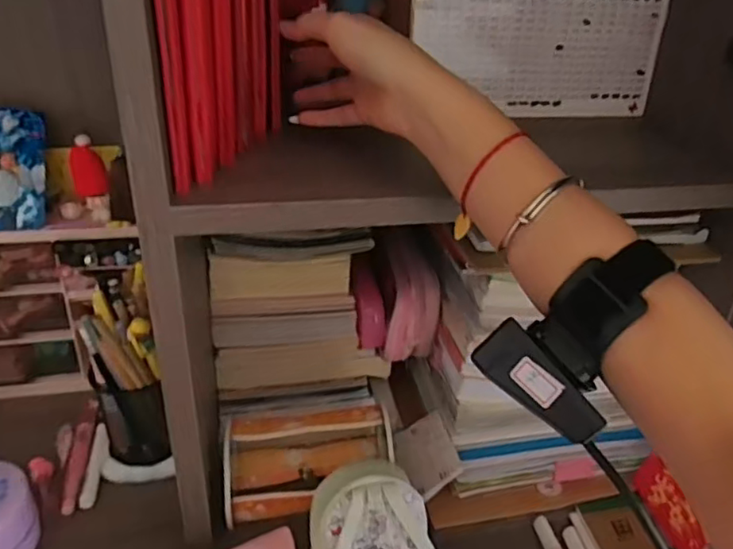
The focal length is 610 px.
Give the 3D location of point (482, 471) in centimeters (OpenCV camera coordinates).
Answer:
(10.1, 17.0, 52.9)

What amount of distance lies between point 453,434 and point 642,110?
354 millimetres

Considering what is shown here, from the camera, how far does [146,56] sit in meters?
0.311

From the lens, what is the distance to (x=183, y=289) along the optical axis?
1.249 ft

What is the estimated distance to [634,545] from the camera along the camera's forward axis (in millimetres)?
506

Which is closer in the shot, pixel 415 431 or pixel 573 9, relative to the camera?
pixel 573 9

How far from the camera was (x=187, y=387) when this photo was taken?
0.411 metres

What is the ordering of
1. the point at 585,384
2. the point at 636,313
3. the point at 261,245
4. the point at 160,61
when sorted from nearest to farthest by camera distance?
the point at 636,313 < the point at 585,384 < the point at 160,61 < the point at 261,245

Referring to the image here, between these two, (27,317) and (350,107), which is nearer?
(350,107)

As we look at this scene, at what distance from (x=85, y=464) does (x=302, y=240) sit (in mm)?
279

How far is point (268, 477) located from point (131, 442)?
122mm

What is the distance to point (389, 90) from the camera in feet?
1.118

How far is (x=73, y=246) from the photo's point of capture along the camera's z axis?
573 millimetres

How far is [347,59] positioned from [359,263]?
0.282m

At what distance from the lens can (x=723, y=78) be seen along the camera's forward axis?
1.489 ft

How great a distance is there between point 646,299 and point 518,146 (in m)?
0.101

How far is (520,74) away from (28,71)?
470 millimetres

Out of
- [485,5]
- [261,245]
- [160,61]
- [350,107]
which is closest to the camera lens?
[160,61]

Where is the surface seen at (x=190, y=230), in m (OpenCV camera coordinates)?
(-0.102, -0.026, 0.363)

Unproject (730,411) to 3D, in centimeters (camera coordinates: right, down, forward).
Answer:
(15.3, 5.8, 24.6)

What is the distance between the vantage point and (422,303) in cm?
55.8

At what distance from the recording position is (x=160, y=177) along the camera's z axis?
1.121 feet

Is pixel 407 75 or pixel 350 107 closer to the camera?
pixel 407 75
